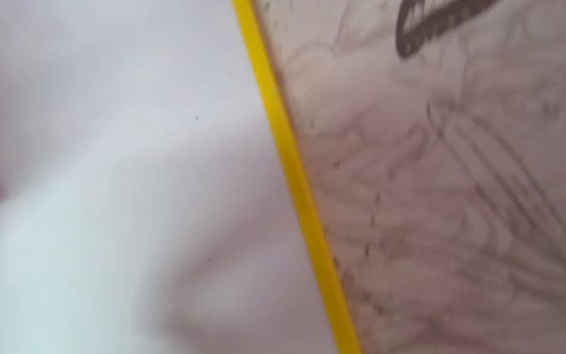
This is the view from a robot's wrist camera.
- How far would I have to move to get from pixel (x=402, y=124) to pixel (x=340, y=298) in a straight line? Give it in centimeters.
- 4.9cm
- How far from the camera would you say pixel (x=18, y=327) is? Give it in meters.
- 0.137m
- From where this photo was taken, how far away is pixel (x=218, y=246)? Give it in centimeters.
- 12.0cm
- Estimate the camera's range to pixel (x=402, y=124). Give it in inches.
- 4.4in
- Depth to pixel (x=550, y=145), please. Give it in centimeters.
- 10.2cm
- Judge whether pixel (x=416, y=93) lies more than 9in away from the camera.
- no
